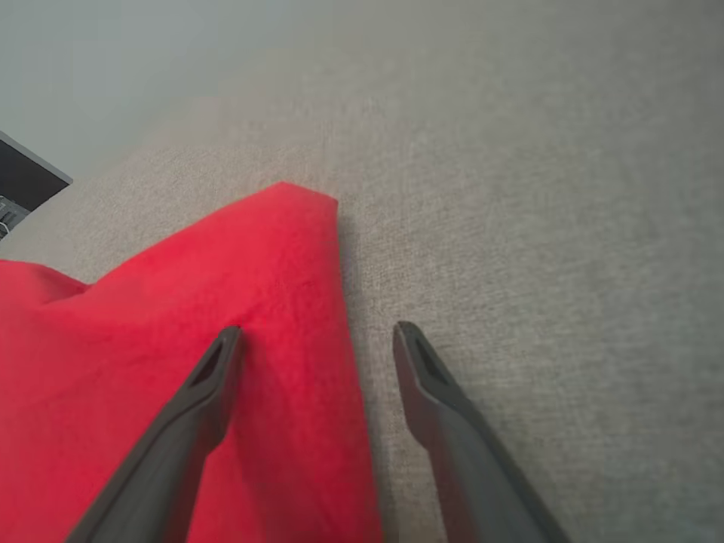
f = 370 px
Q1. How far apart are the surface at <407, 246> and the surface at <76, 349> in real space, point to point, in centimeters? Tell me briefly.
A1. approx 12.8 cm

Q2. Determine whether the surface at <609, 512> or the surface at <429, 194> is closer to the camera. Tell me briefly.
A2. The surface at <609, 512> is nearer the lens.

Q3. What distance separates the surface at <383, 316> from the camera, in centimeters? Tell me briefly.
A3. About 12.5 cm.

Q4. If I'm looking through this camera, how far away is the surface at <76, 349>, in centimeters? Tell me briefly.
A4. Depth: 12.4 cm.

Q5. the depth at the surface at <470, 134>, in centimeters? Tell me briefly.
A5. Maybe 15.2 cm.

Q6. Give the depth of the surface at <541, 186> relative to the camera. [centimeters] Tell me briefly.
A6. Somewhere near 12.8 cm.

